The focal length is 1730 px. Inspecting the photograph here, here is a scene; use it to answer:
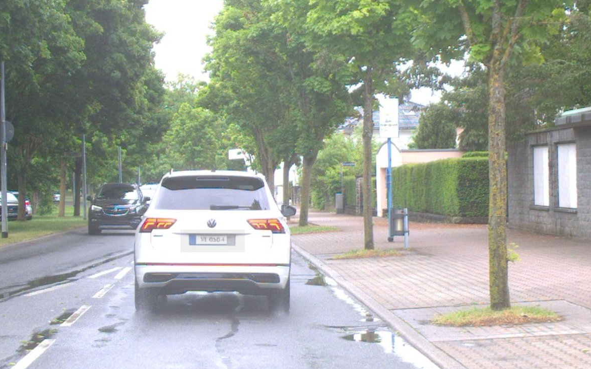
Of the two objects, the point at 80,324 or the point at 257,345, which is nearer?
the point at 257,345

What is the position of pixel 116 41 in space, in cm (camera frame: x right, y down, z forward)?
(-604, -480, 5818)

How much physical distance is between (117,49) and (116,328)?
4227 centimetres

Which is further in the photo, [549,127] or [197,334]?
[549,127]

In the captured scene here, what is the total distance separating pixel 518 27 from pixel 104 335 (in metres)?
5.59

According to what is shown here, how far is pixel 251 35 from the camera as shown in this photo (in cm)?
7074

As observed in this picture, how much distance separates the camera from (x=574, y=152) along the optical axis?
38.2 m

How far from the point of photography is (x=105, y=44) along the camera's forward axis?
59861 mm

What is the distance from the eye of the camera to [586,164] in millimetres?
36830

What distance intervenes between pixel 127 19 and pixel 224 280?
39.5 meters

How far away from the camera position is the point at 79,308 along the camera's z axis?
2030 cm

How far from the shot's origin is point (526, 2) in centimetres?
1801

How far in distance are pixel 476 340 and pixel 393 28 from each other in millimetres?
18824

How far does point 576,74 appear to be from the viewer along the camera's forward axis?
40.3m

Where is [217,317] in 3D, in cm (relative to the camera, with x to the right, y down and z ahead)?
(-87, 147, 1913)

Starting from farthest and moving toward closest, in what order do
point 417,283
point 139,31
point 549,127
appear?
point 139,31, point 549,127, point 417,283

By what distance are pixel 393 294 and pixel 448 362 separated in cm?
841

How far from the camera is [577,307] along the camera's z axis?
19.2m

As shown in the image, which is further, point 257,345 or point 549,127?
point 549,127

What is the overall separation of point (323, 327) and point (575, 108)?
23538 millimetres

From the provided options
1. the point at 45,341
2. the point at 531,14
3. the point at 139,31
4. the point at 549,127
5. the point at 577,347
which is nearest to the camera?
the point at 577,347

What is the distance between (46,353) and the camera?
593 inches

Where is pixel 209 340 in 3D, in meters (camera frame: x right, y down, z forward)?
(-0.82, 1.47, 16.44)
